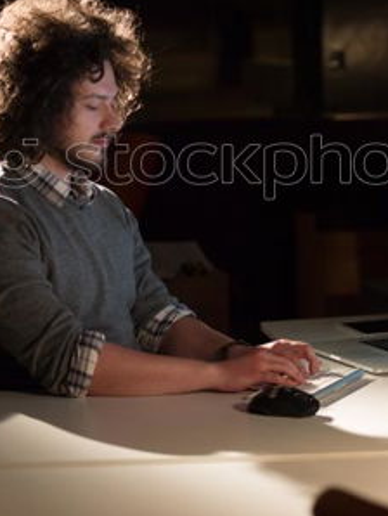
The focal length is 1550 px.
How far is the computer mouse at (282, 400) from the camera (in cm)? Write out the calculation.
Edge pixels: (248, 400), (320, 404)
True size: about 11.6 cm
Size in the image = sqrt((320 - 248)^2 + (404 - 400)^2) = 72 px
Distance = focal length * true size / size in the image = 1550 * 11.6 / 72 = 249.7 cm
